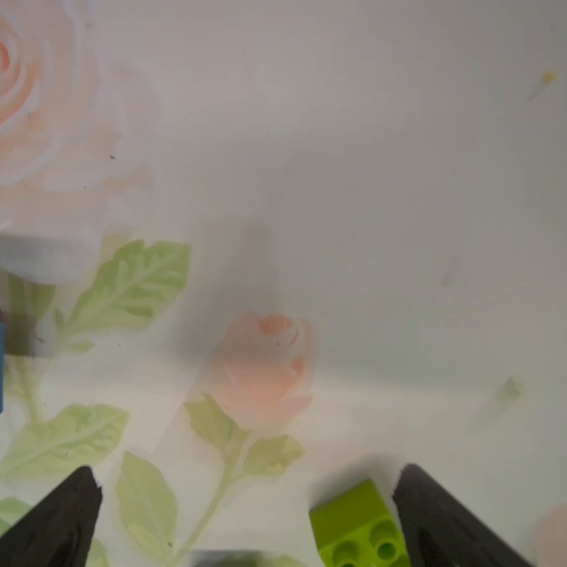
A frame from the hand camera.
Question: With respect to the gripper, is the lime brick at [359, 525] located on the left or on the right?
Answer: Confirmed: right.

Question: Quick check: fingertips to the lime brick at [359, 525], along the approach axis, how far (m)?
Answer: Roughly 0.012 m ahead of the tips.

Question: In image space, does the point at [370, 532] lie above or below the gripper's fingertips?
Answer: The point at [370, 532] appears below the gripper's fingertips in the picture.

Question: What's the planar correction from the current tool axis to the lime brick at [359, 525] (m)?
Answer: Go 0.044 m to the right and 0.044 m down.

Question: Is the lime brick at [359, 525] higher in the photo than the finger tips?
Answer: No.

